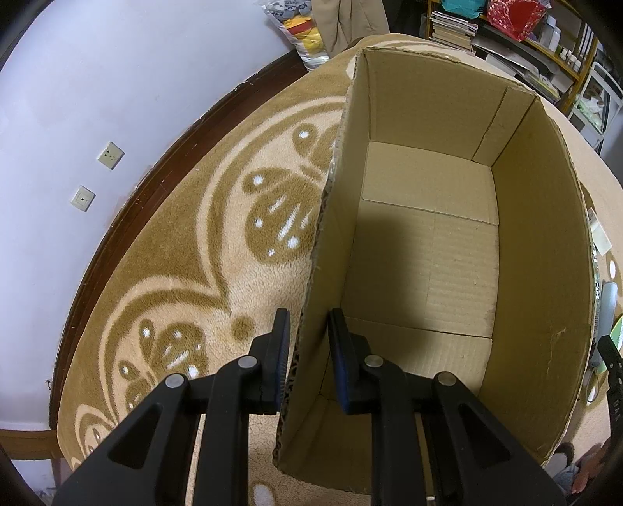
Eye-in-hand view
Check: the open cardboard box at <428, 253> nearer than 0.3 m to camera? Yes.
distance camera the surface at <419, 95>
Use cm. 14.1 cm.
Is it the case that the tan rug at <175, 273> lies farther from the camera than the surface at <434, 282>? Yes.
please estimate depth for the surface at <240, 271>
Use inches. 8.5 in.
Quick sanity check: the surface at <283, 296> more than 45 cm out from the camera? No.
